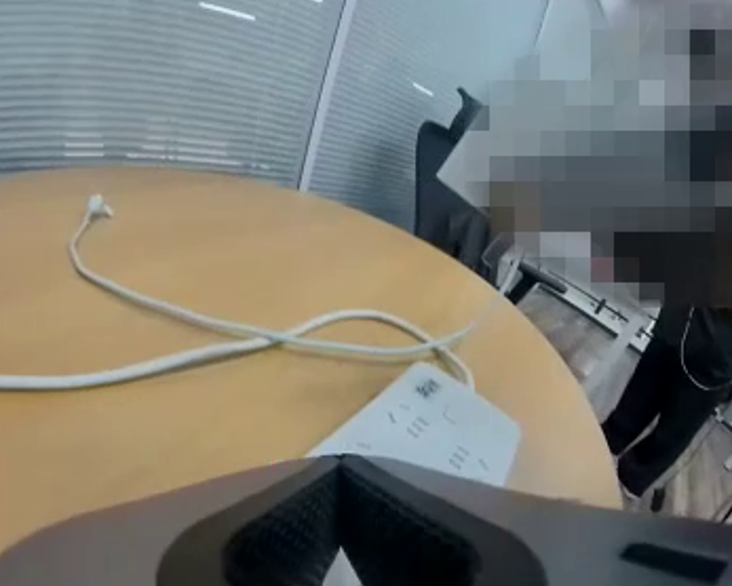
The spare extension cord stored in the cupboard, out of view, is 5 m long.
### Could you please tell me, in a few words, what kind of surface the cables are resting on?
A light wood-coloured tabletop

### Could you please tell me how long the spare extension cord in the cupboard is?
The spare extension cord in the cupboard is 5 m long.

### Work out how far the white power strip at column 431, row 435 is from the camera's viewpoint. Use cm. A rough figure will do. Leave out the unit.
17

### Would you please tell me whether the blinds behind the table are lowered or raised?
The blinds behind the table are lowered.

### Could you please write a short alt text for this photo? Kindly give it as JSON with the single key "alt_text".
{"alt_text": "A white power strip and white cables on a round wooden table, with a blurred-out person standing nearby."}

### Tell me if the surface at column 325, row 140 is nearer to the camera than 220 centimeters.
yes

